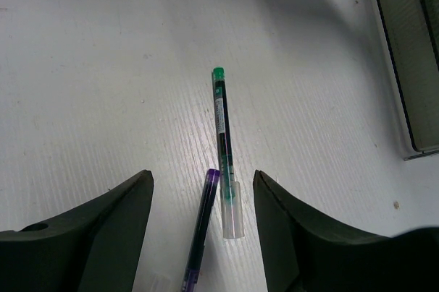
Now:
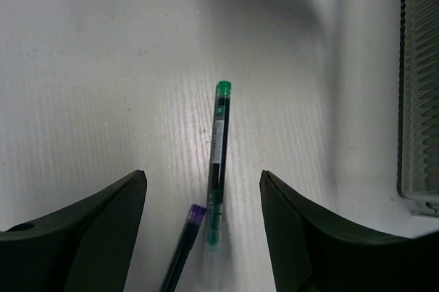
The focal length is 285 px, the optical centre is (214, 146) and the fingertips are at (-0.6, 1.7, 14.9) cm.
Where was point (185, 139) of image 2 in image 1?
[193, 118]
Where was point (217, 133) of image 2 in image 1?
[219, 109]
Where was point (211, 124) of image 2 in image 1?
[212, 104]
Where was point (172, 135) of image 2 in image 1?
[182, 117]
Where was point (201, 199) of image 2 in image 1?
[214, 164]
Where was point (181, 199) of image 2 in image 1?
[197, 167]
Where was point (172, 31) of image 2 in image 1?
[169, 35]
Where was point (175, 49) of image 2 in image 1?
[174, 49]
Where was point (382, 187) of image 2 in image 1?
[367, 137]
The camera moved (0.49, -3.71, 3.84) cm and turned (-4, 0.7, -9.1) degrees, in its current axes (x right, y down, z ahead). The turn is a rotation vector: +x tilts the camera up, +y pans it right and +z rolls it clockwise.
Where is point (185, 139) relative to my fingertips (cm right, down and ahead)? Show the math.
In image 1: (193, 118)
Lens distortion: small
With the camera's turn undone = (193, 118) rotated by (4, -0.7, 9.1) degrees = (196, 94)
Parallax in y = 94 − 139 = -45 px
Pixels from centre = 94 − 146 = -52 px
Depth = (focal length × move down − pixels from centre × move ahead) / parallax = (285 × (-3.71) − (-52) × 3.84) / (-45) = (-1057.35 − (-199.68)) / (-45) = -857.67 / (-45) = 19.1 cm
Right of the camera = (x − centre x) × depth / focal length = (185 − 214) × 19.1 / 285 = -1.9 cm
Down from the camera = (y − centre y) × depth / focal length = (139 − 146) × 19.1 / 285 = -0.5 cm
Offset = (right, down, depth) − fingertips = (-1.9, -0.5, 19.1) − (-0.6, 1.7, 14.9) = (-1.3, -2.2, 4.2) cm
Between the fingers? no
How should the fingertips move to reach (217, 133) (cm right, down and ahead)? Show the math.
In image 1: (219, 109)
Lens distortion: small
With the camera's turn undone = (219, 109) rotated by (4, -0.7, 9.1) degrees = (223, 90)
Parallax in y = 90 − 133 = -43 px
Pixels from centre = 90 − 146 = -56 px
Depth = (focal length × move down − pixels from centre × move ahead) / parallax = (285 × (-3.71) − (-56) × 3.84) / (-43) = (-1057.35 − (-215.04)) / (-43) = -842.31 / (-43) = 19.6 cm
Right of the camera = (x − centre x) × depth / focal length = (217 − 214) × 19.6 / 285 = 0.2 cm
Down from the camera = (y − centre y) × depth / focal length = (133 − 146) × 19.6 / 285 = -0.9 cm
Offset = (right, down, depth) − fingertips = (0.2, -0.9, 19.6) − (-0.6, 1.7, 14.9) = (0.8, -2.6, 4.7) cm
Between the fingers? no
